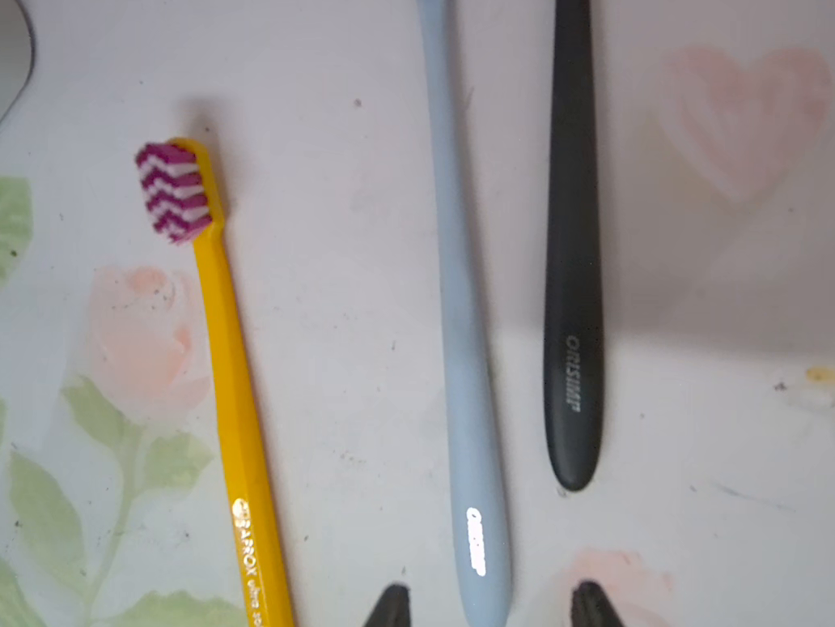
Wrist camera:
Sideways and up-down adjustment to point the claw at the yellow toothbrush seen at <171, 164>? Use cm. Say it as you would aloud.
Eight centimetres to the left / five centimetres up
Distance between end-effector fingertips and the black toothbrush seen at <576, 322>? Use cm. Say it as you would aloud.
Six centimetres
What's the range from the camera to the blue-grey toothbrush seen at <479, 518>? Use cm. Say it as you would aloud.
Fifteen centimetres
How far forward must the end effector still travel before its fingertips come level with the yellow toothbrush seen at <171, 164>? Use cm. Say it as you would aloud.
Seven centimetres
